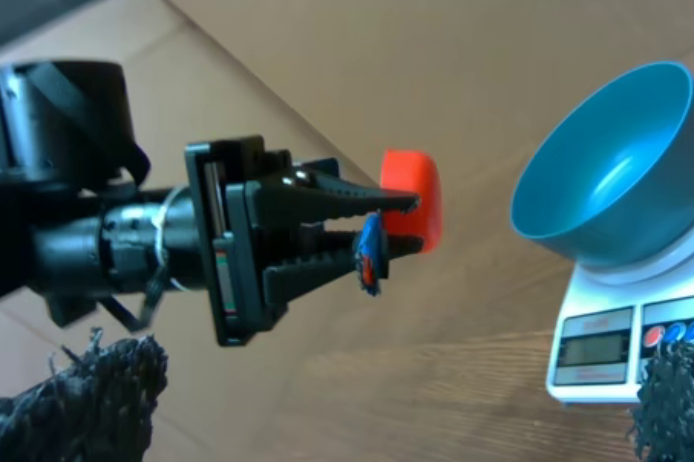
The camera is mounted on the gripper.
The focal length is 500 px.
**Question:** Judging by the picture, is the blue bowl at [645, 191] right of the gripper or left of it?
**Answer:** Right.

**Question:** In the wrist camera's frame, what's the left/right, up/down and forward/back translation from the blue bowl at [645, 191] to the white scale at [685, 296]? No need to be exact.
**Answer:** Right: 0.04 metres / down: 0.07 metres / forward: 0.02 metres.

